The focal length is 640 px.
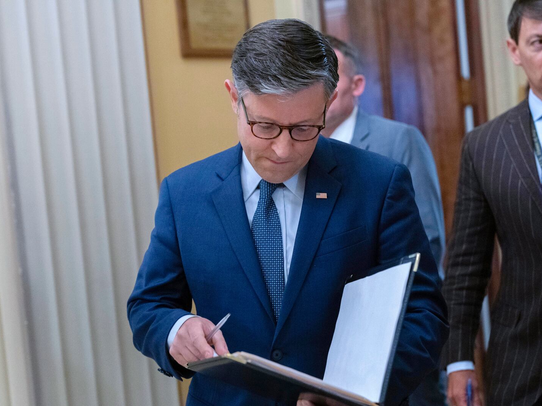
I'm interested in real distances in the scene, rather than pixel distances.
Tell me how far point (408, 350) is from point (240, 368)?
0.43 meters

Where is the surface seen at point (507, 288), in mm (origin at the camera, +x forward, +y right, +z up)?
(2277, 846, -307)

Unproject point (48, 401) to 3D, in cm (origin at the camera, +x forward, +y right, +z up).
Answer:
(248, -86, -77)

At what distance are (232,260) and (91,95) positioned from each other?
4.44 feet

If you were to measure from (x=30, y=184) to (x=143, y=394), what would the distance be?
100 cm

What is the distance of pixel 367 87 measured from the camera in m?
4.19

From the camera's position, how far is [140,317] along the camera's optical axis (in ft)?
5.17

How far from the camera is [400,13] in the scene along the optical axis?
4052 mm

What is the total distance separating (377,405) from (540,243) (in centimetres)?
120

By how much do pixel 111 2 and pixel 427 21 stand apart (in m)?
2.09

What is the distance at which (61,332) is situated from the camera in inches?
99.5

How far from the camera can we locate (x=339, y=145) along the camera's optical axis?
5.59ft

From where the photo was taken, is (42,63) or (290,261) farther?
(42,63)

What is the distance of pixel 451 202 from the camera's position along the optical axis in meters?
4.03

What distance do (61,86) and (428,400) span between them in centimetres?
213

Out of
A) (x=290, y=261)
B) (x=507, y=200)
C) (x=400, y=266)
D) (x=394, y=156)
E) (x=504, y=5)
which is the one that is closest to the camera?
(x=400, y=266)

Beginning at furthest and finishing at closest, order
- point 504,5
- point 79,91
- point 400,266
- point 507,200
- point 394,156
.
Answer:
point 504,5, point 394,156, point 79,91, point 507,200, point 400,266

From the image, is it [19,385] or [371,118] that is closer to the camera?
[19,385]

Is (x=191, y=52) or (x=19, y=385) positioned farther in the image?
(x=191, y=52)

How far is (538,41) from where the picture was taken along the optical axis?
2.25m

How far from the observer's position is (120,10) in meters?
2.73

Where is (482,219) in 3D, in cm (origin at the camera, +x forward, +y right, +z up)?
(233, 77, -6)

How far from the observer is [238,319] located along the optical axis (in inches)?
61.3
